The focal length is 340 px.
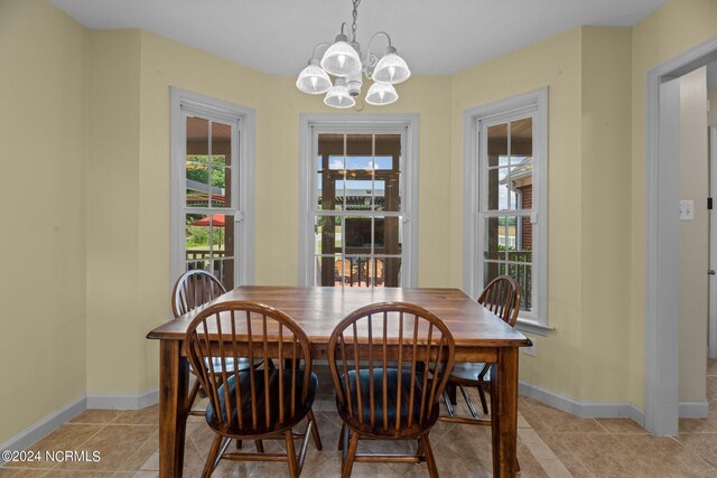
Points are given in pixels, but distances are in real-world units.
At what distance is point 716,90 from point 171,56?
4.62 meters

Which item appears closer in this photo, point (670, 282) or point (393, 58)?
point (393, 58)

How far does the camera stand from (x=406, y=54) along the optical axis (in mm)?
2666

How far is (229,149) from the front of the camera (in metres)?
2.92

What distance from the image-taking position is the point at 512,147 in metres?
2.79

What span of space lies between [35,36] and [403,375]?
112 inches

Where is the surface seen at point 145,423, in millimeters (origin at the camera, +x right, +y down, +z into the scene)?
(-1368, 1185, 2201)

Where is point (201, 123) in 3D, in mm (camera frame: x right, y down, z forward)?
(-1273, -933, 2777)

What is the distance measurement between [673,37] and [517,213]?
135 cm

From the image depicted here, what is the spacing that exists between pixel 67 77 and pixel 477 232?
315 centimetres

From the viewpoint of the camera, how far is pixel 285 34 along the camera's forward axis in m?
2.44

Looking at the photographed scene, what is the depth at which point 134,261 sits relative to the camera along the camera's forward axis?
7.84 feet

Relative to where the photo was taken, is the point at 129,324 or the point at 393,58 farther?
the point at 129,324

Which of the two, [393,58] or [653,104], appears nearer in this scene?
[393,58]

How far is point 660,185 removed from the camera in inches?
82.6

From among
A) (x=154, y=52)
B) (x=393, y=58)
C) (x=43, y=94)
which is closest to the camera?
(x=393, y=58)

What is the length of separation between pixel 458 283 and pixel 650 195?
1416mm

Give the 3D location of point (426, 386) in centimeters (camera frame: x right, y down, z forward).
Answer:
(27, 59, 138)

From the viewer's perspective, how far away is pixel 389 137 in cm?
312

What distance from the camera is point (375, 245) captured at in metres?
3.13

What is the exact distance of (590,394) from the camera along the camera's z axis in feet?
7.63

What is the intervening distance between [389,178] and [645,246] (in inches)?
75.0

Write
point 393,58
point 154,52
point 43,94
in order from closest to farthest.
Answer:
point 393,58, point 43,94, point 154,52
